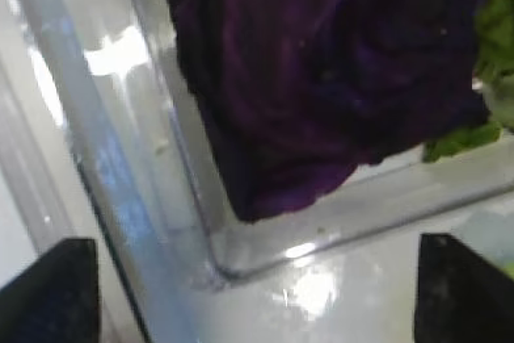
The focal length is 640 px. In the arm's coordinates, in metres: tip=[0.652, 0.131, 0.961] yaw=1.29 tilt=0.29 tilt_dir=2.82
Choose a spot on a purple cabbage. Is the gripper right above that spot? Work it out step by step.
Purple cabbage: pixel (331, 17)
Going straight down, the gripper lands at: (250, 191)
Offset right in the image ≈ 0.024 m
Offset up in the image ≈ 0.056 m
Image right, in the arm's axes = (cos(yaw), sin(yaw)) = (cos(1.29), sin(1.29)) = (0.277, 0.961)
Image up, in the arm's axes = (-sin(yaw), cos(yaw)) = (-0.961, 0.277)
Move = offset right × image right + offset up × image up = 0.024 × (0.277, 0.961) + 0.056 × (-0.961, 0.277) = (-0.047, 0.039) m
Goal = tip + move = (0.652, 0.131) + (-0.047, 0.039) = (0.605, 0.170) m
Length of the move = √((-0.047)² + 0.039²) = 0.061 m
Lined up (within 0.02 m)? 0.061 ≥ 0.02, so no
